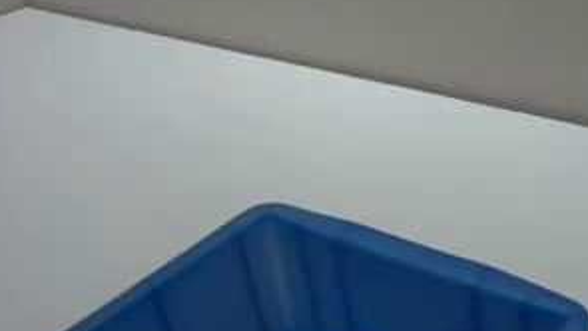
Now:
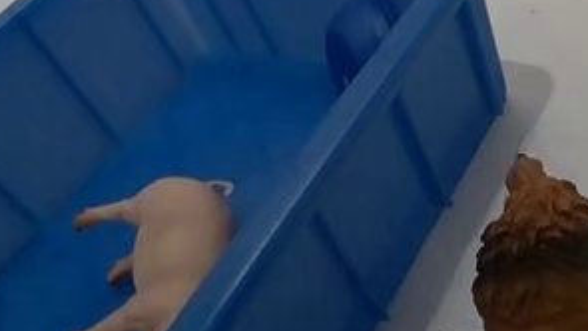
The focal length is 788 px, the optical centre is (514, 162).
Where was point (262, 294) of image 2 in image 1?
out of view
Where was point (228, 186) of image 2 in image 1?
out of view
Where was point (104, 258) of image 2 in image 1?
out of view
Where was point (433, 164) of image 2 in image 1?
out of view
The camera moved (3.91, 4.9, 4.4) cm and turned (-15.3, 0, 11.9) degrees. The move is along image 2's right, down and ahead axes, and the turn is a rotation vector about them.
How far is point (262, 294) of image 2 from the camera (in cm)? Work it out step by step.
Match in image 1: out of view, so can't triangulate
Depth by eye ~ 18.5 cm
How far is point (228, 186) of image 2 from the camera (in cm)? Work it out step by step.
Match in image 1: out of view, so can't triangulate
Depth by eye ~ 28.0 cm
